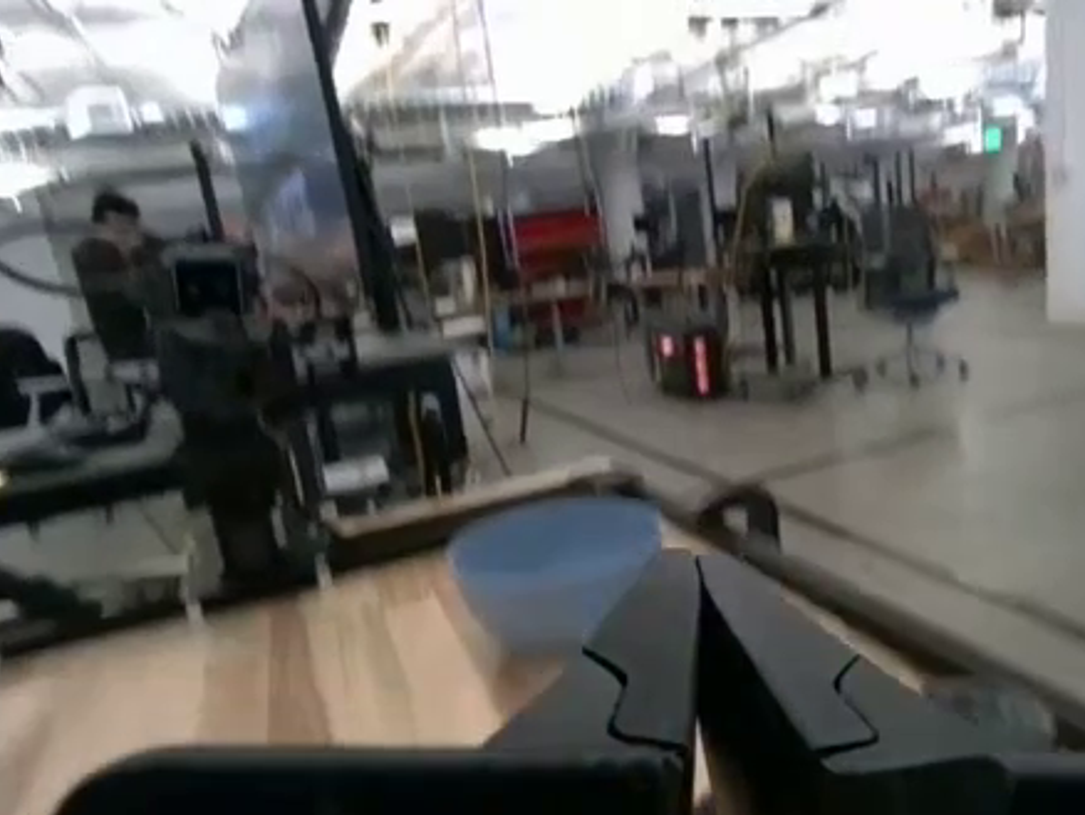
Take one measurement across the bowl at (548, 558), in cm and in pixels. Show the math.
Actual span ≈ 13.2 cm
Edges: (463, 598), (660, 548)
Span in pixels = √((660 − 463)² + (598 − 548)²) = 203 px
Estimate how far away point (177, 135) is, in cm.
458.2
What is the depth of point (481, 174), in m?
5.462
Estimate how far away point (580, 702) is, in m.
0.065
